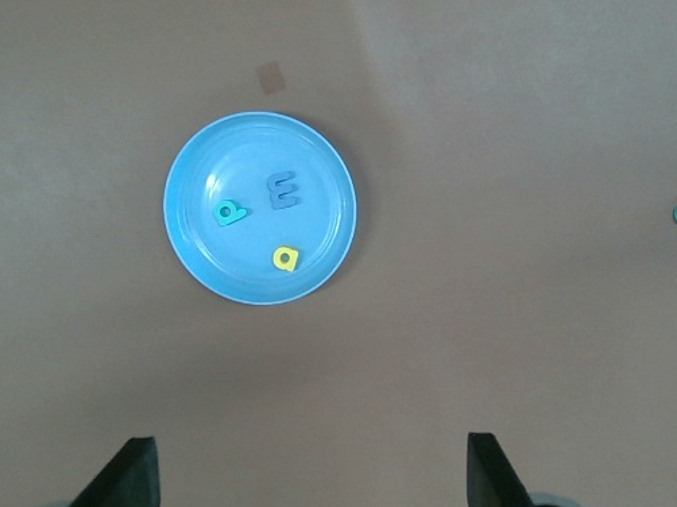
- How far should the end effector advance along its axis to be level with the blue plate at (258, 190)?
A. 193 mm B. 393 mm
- B. 393 mm
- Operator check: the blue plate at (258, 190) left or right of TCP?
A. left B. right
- A. left
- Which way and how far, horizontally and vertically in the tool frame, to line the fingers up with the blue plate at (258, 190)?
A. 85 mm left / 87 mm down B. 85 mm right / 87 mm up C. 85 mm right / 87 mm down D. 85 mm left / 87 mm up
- D. 85 mm left / 87 mm up
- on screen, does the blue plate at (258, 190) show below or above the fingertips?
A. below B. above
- B. above
